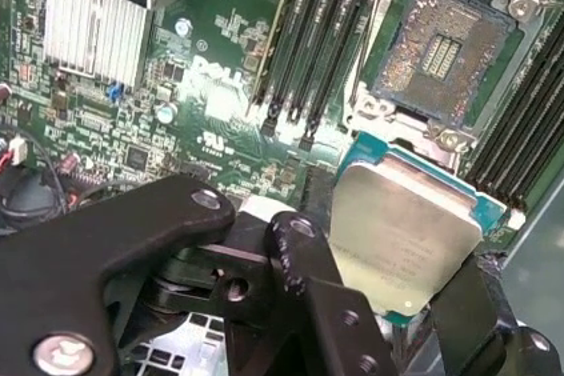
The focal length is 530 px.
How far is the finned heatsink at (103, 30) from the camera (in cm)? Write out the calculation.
Real size ≈ 4.7 cm
Edges: (45, 16), (146, 41)
Apparent size = √((146 − 45)² + (41 − 16)²) = 104 px
Distance from the camera = focal length × real size ÷ apparent size = 530 × 4.7 ÷ 104 = 24.0 cm
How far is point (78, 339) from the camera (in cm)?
6.4
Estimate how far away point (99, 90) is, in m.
0.27
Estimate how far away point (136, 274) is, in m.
0.09
